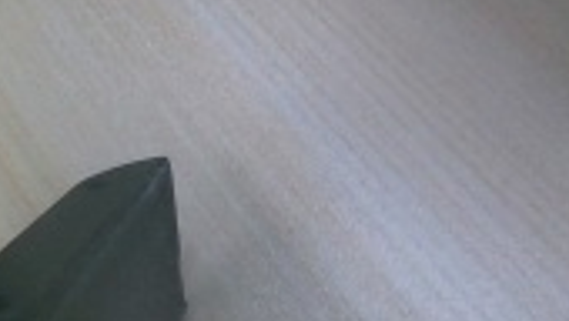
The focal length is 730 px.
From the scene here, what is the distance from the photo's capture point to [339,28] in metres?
0.13

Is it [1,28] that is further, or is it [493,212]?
[1,28]

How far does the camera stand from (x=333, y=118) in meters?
0.12

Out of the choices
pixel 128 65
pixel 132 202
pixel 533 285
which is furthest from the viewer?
pixel 128 65

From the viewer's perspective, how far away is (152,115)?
0.12m

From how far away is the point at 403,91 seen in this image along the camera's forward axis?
11.8 cm

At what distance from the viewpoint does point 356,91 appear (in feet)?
0.39

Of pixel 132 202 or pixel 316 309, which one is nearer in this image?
pixel 132 202

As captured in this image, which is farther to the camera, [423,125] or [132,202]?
[423,125]

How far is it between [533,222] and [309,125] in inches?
1.51

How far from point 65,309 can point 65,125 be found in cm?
6.6

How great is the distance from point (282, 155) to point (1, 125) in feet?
0.15

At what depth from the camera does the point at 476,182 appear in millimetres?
108

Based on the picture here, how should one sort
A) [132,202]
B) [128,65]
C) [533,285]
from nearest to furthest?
[132,202], [533,285], [128,65]

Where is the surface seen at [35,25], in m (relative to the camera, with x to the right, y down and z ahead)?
(-0.043, -0.024, 0.136)

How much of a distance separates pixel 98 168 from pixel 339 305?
0.04 metres

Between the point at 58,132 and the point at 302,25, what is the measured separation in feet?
0.14

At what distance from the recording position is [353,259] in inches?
4.17

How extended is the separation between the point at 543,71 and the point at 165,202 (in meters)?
0.07

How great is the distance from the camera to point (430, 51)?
121mm

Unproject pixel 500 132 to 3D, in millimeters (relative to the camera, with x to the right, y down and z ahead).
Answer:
(34, -4, 112)

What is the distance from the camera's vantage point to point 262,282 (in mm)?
106

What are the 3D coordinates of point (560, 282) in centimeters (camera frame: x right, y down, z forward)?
(3.9, 1.7, 9.9)
